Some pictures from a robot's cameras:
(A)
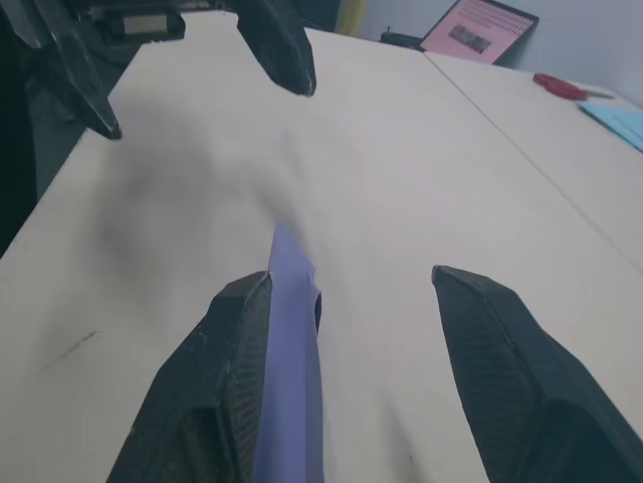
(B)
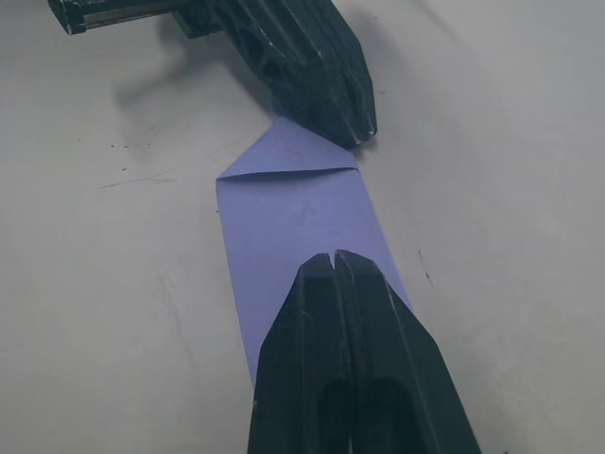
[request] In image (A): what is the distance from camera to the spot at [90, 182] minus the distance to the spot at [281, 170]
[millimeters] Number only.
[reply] -47
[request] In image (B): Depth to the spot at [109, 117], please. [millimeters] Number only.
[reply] 133
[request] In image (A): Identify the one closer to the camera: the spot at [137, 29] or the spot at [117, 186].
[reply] spot at [137, 29]
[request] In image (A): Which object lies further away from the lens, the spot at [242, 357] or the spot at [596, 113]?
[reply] spot at [596, 113]
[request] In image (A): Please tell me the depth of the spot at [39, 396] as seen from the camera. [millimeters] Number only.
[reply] 132
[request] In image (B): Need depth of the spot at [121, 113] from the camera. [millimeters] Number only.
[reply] 134
